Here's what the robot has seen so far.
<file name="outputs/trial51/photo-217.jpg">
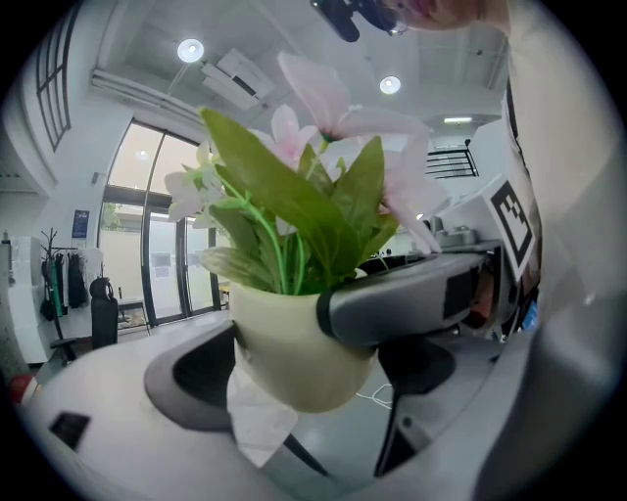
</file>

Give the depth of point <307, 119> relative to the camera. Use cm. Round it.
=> roughly 343 cm
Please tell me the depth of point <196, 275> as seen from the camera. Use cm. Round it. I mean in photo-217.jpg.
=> roughly 280 cm
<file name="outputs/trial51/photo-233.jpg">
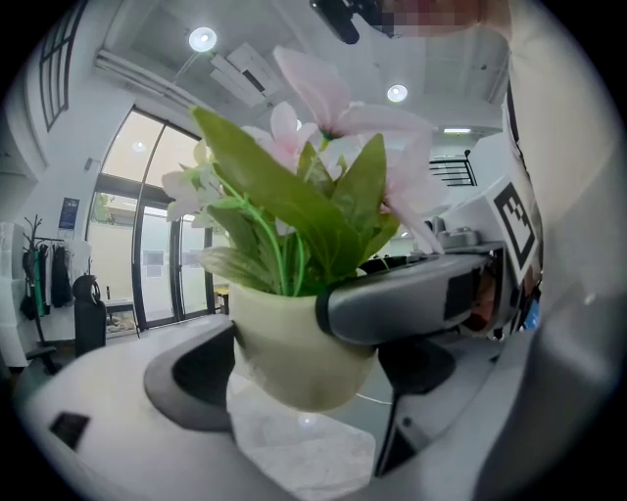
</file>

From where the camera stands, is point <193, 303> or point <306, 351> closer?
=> point <306, 351>
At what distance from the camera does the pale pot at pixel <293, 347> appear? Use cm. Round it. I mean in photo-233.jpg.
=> roughly 7 cm
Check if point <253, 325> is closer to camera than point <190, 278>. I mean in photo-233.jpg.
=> yes
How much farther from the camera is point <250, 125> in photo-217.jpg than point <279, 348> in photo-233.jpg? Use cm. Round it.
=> 325 cm
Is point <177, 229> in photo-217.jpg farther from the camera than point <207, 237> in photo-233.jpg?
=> no
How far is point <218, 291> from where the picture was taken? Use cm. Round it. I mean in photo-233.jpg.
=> roughly 301 cm
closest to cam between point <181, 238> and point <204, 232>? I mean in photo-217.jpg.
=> point <181, 238>
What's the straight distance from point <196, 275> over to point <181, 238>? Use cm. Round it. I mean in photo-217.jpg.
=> roughly 89 cm
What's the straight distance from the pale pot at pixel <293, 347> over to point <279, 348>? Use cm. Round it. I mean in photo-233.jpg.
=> roughly 1 cm
